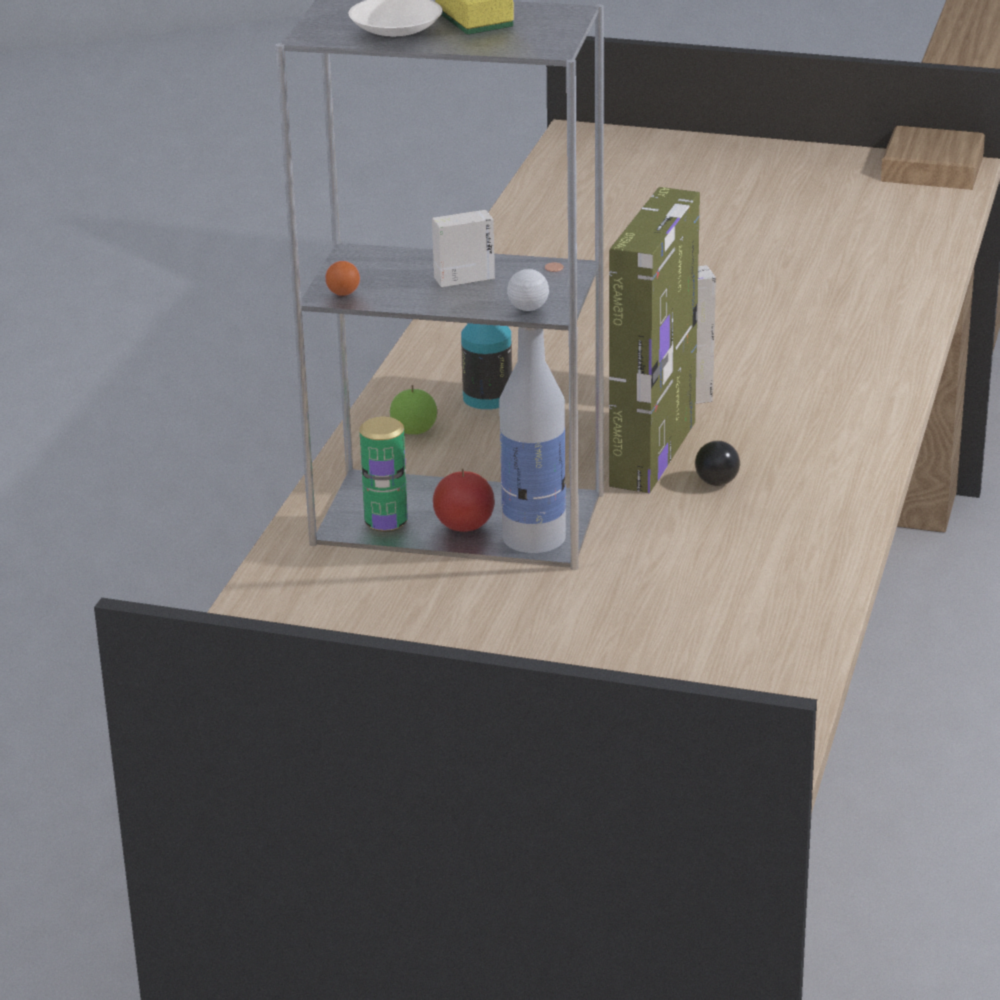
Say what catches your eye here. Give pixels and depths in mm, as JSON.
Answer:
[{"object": "bottle", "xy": [485, 364], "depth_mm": 3355}, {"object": "ball", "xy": [342, 278], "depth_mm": 2935}]

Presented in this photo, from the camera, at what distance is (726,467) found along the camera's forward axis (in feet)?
10.396

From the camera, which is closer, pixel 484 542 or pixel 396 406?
pixel 484 542

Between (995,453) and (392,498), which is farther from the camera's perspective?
(995,453)

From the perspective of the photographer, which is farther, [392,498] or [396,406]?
[396,406]

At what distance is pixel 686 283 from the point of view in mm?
3191

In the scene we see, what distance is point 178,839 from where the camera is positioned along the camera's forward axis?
281.2 cm

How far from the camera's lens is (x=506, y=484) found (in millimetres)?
3033

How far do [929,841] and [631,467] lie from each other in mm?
784

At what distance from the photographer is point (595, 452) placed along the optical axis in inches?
129.26

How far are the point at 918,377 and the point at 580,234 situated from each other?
2.140ft

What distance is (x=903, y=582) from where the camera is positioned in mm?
4162

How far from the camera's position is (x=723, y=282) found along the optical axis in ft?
12.168

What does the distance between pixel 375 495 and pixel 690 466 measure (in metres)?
0.425

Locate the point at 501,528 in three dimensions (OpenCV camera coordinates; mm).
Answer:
(2, 35, 3112)

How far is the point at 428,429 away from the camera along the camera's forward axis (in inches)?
130.81

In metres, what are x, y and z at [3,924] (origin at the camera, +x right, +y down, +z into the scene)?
(-0.670, 0.573, 3.465)

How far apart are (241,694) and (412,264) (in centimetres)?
61.5
